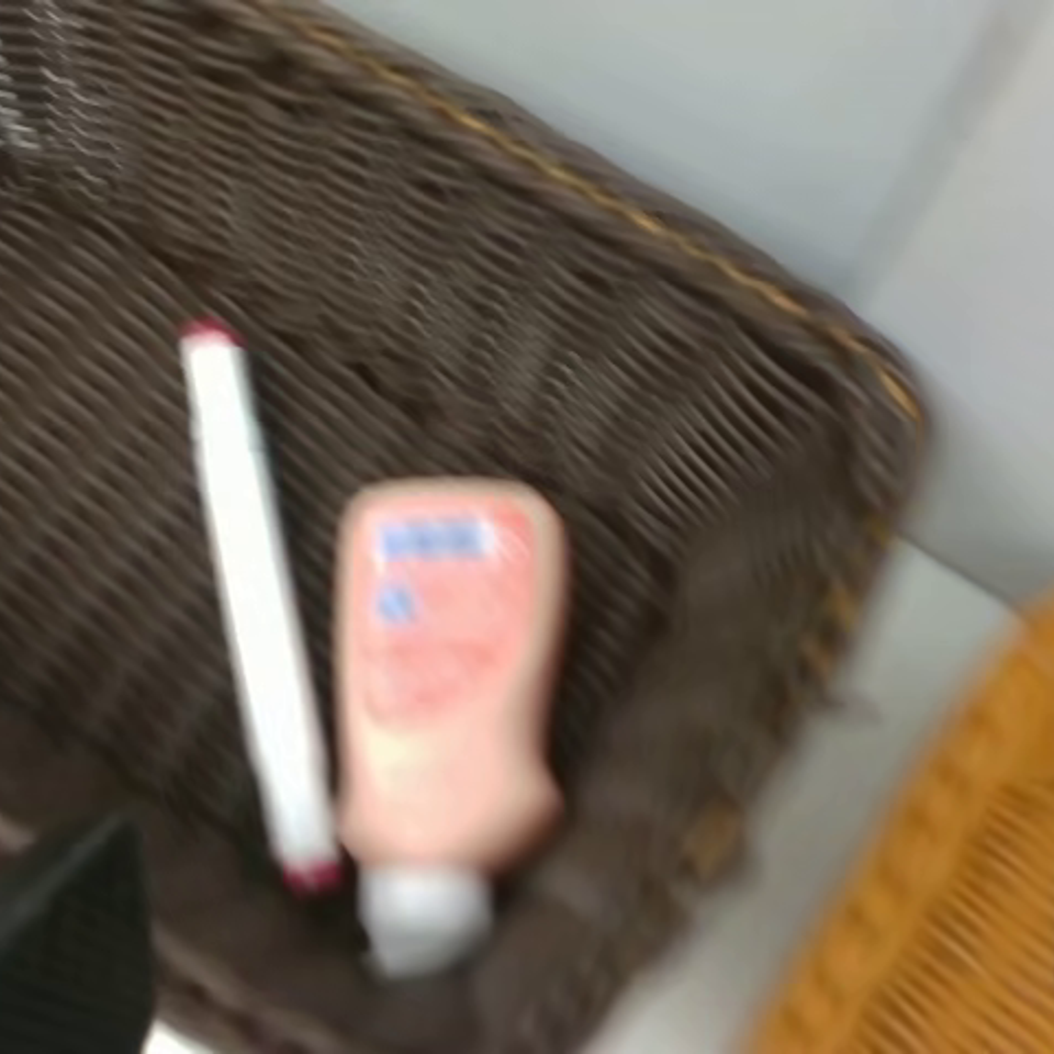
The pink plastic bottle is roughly five centimetres across.
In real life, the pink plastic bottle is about eleven centimetres long.
